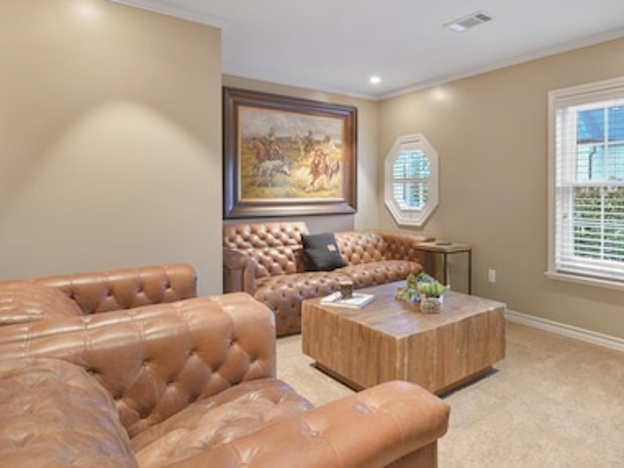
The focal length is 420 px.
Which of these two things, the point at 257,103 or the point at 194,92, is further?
the point at 257,103

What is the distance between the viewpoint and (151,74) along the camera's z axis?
330 cm

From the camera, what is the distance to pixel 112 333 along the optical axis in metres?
1.71

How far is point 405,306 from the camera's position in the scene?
2.98 metres

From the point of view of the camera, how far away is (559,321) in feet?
11.6

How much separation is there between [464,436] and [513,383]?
757mm

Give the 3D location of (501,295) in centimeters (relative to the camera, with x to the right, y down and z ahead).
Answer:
(201, 64, 410)

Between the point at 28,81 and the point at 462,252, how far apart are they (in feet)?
13.1

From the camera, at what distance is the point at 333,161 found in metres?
5.44

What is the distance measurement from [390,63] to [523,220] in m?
2.16

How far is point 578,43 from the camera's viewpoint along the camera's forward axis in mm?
3194

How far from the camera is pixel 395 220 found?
18.2 feet

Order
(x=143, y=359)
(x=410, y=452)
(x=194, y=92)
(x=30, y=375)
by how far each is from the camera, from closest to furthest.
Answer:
(x=410, y=452)
(x=30, y=375)
(x=143, y=359)
(x=194, y=92)

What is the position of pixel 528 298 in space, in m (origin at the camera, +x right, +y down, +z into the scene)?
(2.15, 0.64, 3.82)

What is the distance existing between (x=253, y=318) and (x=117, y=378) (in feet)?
1.72

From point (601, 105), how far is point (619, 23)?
2.14 ft

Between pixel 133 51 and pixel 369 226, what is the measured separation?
3566mm

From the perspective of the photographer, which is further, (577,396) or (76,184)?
(76,184)

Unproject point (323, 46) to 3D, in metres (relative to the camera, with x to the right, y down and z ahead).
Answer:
(0.14, -1.80, 3.90)

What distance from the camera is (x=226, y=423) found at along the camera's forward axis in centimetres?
160

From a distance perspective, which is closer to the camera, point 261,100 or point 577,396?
point 577,396

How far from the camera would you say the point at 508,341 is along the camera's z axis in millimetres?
3462

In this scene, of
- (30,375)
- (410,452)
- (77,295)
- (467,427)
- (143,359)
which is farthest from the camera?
(77,295)
